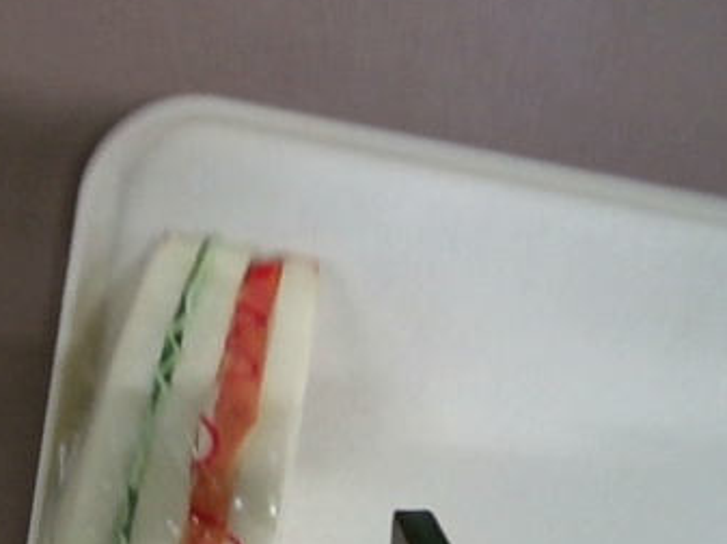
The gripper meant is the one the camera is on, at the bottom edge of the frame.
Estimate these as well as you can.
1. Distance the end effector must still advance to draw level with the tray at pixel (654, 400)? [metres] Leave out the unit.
0.100
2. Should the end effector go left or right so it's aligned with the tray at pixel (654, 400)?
right
